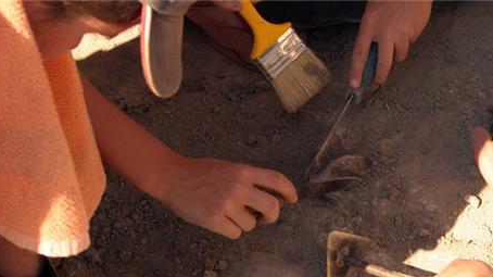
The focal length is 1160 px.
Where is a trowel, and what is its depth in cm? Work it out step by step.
Location: (349, 102)
Edge pixels: (306, 178), (377, 43)
Apparent size = √((377 - 306)² + (178 - 43)²) = 153 px
Real size ≈ 18.5 cm
Distance = focal length · real size / apparent size = 1160 · 18.5 / 153 = 140.3 cm
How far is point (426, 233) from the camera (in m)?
1.406
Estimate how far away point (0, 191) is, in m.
1.147
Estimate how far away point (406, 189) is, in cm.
143.3
